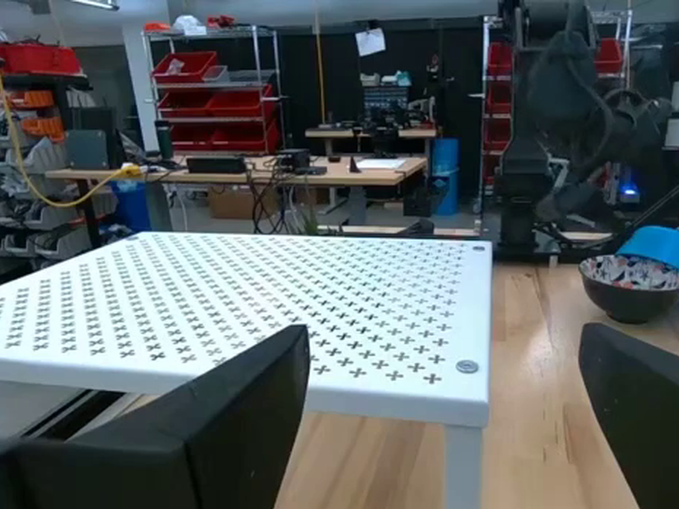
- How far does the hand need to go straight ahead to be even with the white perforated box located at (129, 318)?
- 0.135 metres
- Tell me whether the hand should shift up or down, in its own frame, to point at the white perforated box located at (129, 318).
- down
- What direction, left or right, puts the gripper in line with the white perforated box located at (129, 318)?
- left
